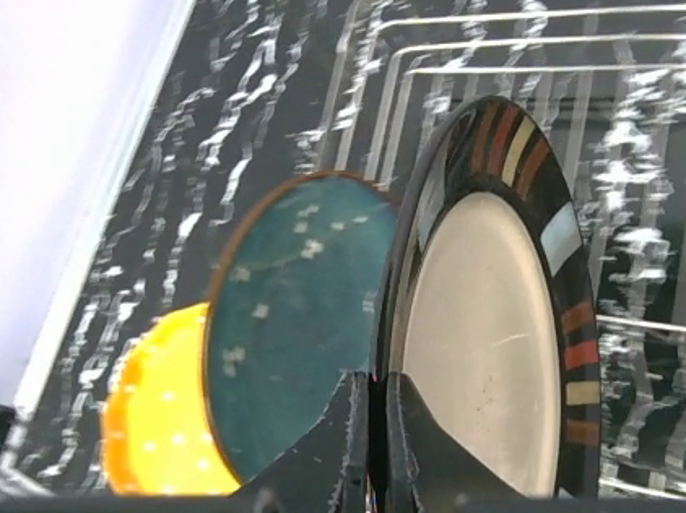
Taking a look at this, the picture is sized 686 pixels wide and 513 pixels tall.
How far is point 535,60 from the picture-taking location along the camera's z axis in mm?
532

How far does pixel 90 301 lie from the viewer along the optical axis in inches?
26.88

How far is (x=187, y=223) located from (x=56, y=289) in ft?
0.786

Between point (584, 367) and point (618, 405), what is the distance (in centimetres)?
19.9

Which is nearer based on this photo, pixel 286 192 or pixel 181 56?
pixel 286 192

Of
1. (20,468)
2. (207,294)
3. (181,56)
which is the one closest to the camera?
(207,294)

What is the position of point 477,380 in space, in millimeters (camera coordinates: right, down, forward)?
(48, 44, 221)

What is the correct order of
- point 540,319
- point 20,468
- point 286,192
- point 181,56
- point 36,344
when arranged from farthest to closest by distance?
point 36,344
point 181,56
point 20,468
point 286,192
point 540,319

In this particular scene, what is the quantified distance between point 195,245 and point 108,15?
0.311m

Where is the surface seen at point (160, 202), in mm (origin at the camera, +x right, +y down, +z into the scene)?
(-188, -55, 677)

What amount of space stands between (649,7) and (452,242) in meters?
0.404

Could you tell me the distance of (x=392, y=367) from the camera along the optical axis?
14.8 cm

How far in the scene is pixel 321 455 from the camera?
9.1 centimetres

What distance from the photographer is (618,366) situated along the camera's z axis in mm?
436

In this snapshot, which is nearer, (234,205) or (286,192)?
(286,192)

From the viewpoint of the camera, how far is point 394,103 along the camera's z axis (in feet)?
1.915

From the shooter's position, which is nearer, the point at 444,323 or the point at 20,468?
the point at 444,323

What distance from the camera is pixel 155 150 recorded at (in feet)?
2.302

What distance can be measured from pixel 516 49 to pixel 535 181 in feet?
1.121

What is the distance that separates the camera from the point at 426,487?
7.8 cm

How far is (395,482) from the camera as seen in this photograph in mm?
83

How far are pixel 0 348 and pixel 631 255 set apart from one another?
0.674 metres

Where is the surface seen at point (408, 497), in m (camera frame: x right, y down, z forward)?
(0.008, 0.029, 0.075)
